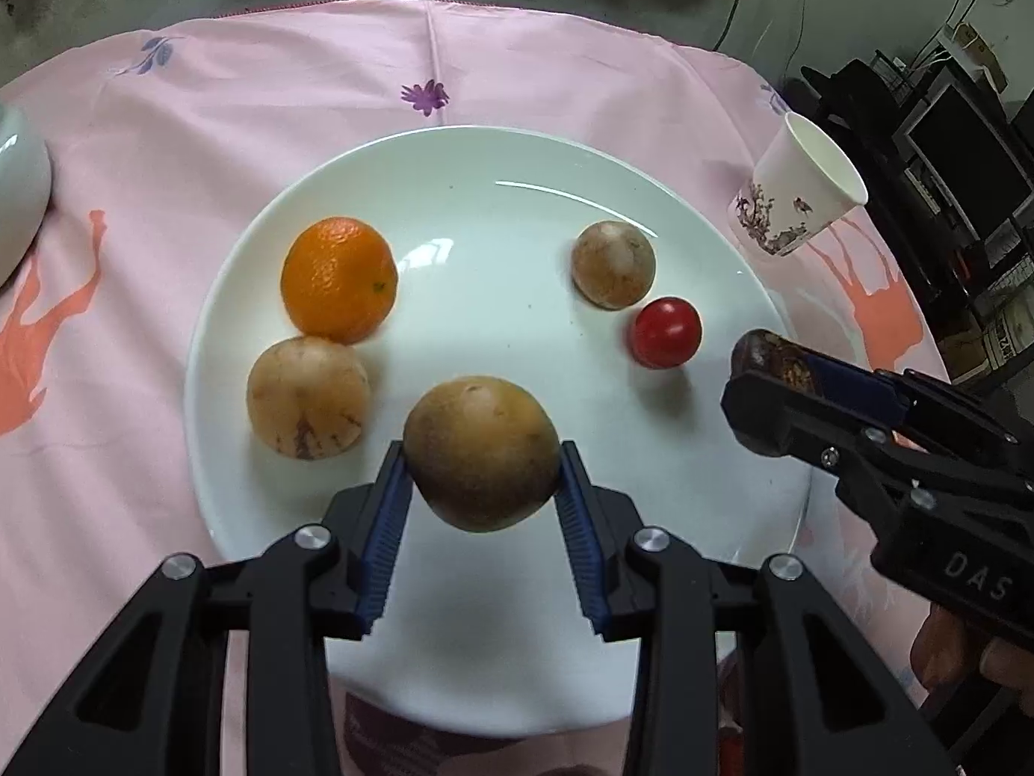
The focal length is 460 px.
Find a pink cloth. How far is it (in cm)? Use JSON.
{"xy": [291, 81], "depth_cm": 24.4}
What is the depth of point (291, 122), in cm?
22.5
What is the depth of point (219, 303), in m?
0.145
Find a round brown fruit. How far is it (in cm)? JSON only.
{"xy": [482, 445], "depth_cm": 10.4}
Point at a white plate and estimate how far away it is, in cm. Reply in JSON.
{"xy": [482, 641], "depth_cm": 13.2}
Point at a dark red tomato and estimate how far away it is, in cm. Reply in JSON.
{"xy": [665, 334], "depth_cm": 18.3}
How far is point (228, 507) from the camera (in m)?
0.118
